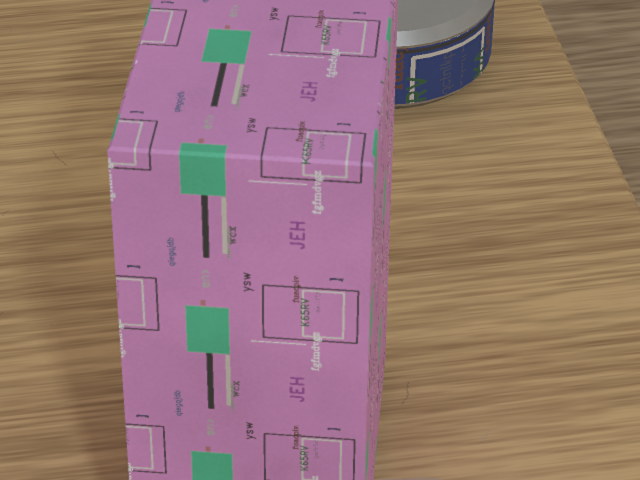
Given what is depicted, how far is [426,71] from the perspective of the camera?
800 millimetres

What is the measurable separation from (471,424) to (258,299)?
15.1cm

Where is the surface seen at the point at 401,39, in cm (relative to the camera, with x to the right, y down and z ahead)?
(3.0, -7.4, 79.1)

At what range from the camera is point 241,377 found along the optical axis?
0.563 metres

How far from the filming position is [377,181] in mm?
544

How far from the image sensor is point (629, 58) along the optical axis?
7.874ft

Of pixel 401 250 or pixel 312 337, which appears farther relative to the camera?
pixel 401 250

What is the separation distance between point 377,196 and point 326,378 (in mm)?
51

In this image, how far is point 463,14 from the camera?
0.801m

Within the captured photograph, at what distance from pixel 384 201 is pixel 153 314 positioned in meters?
0.084

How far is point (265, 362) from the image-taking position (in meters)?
0.559

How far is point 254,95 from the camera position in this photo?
0.539 m

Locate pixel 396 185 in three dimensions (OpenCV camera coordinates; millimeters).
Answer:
(28, -20, 774)

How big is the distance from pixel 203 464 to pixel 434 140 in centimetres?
24.6

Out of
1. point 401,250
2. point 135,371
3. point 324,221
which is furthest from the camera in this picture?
point 401,250

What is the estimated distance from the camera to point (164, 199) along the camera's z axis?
528mm

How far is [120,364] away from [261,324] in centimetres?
15.5

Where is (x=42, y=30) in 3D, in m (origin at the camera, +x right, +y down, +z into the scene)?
(-0.111, -0.084, 0.854)

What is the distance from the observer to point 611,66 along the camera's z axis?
2387 mm

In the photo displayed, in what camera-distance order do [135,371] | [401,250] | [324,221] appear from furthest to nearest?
[401,250], [135,371], [324,221]

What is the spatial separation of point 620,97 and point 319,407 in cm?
181.4

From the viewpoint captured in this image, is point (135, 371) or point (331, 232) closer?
point (331, 232)

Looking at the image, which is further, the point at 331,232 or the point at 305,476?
the point at 305,476
